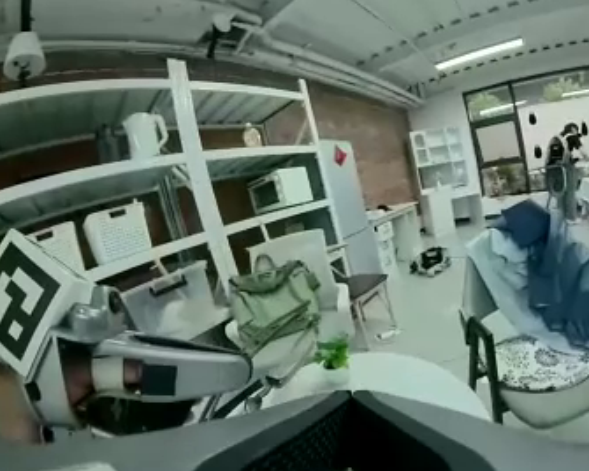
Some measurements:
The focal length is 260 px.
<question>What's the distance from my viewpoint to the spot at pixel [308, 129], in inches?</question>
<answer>Around 80.0 inches.</answer>
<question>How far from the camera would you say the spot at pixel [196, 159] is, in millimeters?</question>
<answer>Around 1420 millimeters.</answer>
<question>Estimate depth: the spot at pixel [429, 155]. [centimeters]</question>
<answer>Around 412.8 centimeters.</answer>
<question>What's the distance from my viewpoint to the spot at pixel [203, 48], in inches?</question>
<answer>Around 80.4 inches.</answer>
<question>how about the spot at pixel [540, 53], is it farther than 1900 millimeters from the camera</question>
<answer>Yep.</answer>
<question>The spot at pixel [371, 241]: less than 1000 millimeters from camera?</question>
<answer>Nope.</answer>
